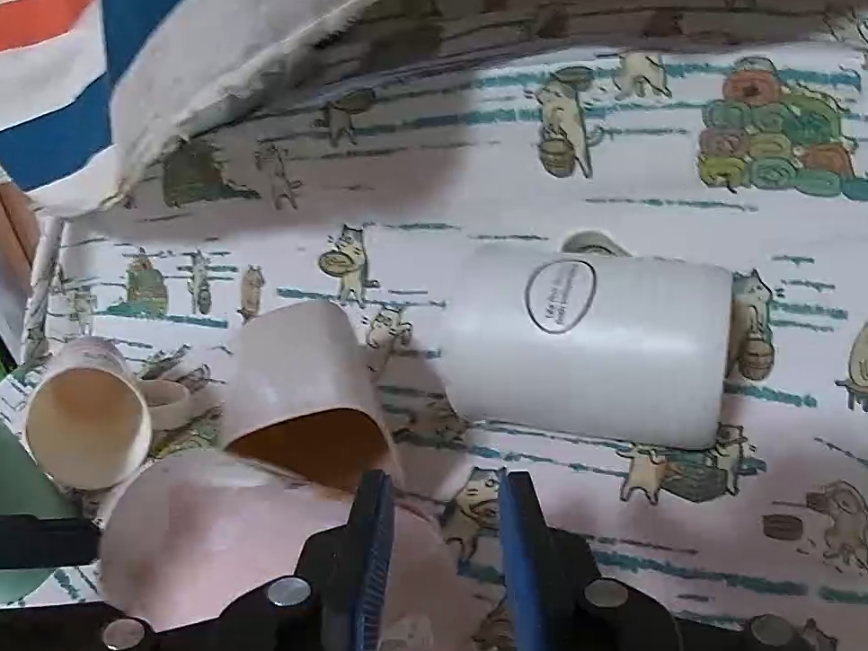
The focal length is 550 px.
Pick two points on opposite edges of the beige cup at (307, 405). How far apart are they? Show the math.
Real size ≈ 6.3 cm
Edges: (220, 432), (372, 386)
Size in the image = √((372 - 220)² + (432 - 386)²) = 159 px
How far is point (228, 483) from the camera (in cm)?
13.7
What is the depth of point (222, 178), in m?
0.370
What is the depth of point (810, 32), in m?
0.207
